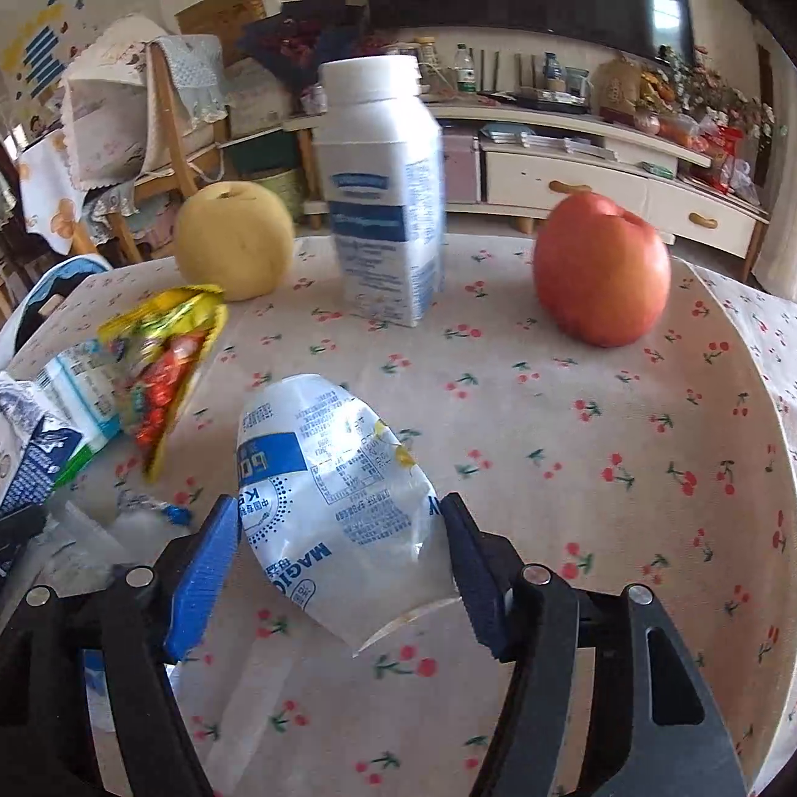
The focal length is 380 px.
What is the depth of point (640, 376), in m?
0.14
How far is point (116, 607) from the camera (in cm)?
6.0
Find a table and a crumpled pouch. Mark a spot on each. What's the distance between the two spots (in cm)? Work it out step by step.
Table: pixel (647, 491), depth ≈ 10.9 cm
Crumpled pouch: pixel (335, 491), depth ≈ 11.7 cm
Offset across the image ≈ 12.1 cm
Depth offset = 11.7 - 10.9 = 0.8 cm
Total distance = sqrt(offset across the image^2 + depth offset^2) = sqrt(12.1^2 + 0.8^2) = 12.1 cm
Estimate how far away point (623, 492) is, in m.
0.11
